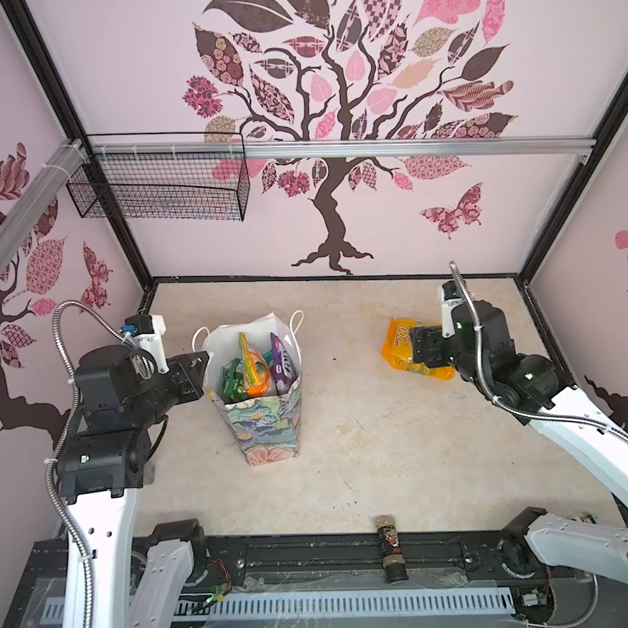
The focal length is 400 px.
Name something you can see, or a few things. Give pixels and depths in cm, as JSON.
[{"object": "small brown black bottle", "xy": [388, 532], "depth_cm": 75.7}, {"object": "black wire basket", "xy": [133, 173], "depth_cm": 95.6}]
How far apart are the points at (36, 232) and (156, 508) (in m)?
0.60
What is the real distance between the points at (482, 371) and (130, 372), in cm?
45.5
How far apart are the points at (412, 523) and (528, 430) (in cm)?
35.6
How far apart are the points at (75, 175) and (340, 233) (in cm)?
66.5
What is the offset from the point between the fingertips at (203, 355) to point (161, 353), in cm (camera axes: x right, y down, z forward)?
-3.0, -1.4, -10.4
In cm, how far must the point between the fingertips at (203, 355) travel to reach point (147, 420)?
17.4
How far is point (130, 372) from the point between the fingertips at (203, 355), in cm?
19.5
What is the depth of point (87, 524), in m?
0.41
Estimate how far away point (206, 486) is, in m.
0.85
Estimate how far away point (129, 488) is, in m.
0.44
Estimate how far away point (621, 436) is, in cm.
45.9
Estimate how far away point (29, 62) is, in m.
0.77
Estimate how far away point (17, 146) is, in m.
0.74
